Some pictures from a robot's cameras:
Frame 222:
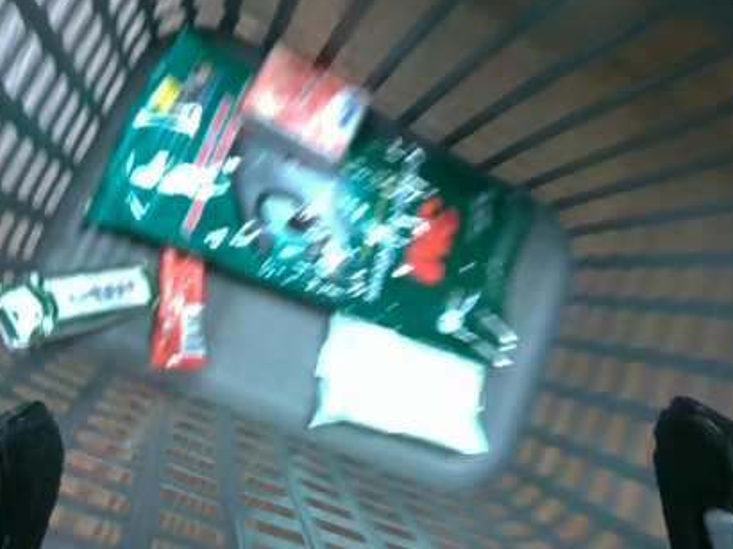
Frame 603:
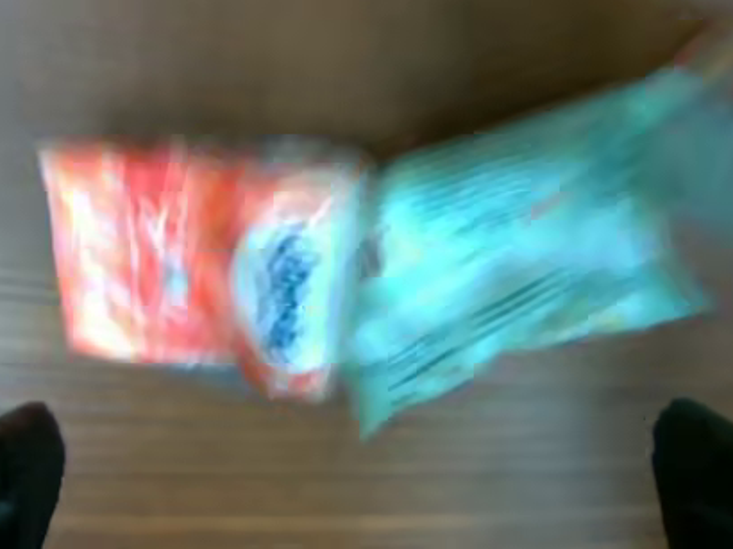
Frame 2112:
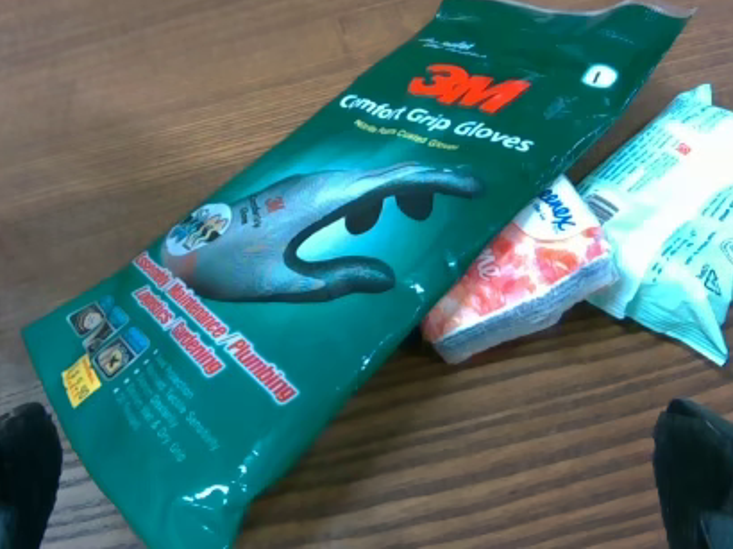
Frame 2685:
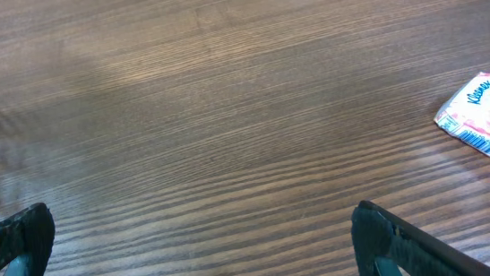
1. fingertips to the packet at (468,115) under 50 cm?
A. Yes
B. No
A
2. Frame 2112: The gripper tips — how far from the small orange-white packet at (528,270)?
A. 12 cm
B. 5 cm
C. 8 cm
A
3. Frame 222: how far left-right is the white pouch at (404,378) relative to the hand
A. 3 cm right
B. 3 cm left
A
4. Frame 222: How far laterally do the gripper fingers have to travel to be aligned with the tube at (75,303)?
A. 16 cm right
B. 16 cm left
B
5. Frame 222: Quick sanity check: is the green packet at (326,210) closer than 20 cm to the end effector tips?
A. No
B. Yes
A
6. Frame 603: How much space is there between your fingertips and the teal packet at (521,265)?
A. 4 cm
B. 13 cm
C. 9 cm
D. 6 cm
C
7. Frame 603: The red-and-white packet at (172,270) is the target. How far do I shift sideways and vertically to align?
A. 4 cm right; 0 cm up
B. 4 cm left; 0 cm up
B
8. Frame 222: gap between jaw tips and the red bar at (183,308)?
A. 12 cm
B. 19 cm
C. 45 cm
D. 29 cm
D
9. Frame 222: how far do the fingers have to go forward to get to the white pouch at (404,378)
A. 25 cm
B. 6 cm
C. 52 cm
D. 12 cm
A
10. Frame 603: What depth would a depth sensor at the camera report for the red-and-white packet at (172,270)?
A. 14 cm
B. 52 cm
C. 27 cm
A
